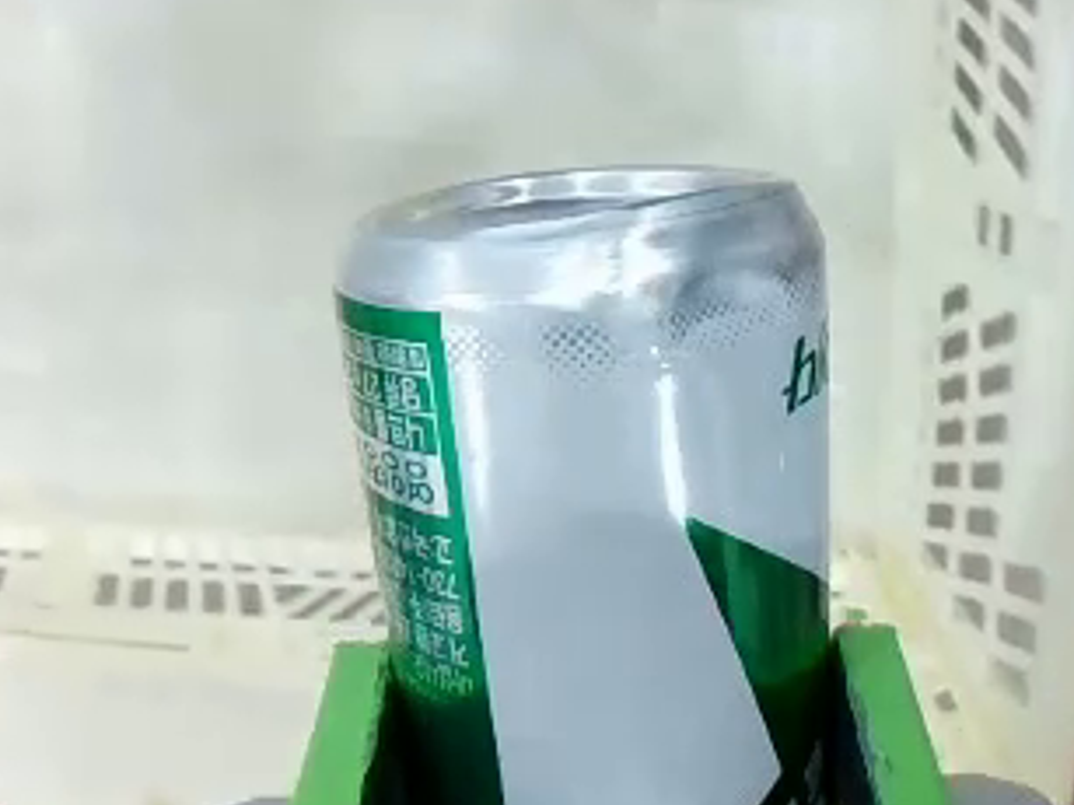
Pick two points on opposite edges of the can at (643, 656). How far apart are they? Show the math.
True size ≈ 4.5 cm
Opposite edges: (398, 672), (827, 645)
Size in pixels = sqrt((827 - 398)^2 + (672 - 645)^2) = 430 px
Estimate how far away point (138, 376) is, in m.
0.40
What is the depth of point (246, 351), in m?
0.39
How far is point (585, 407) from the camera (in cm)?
11.4
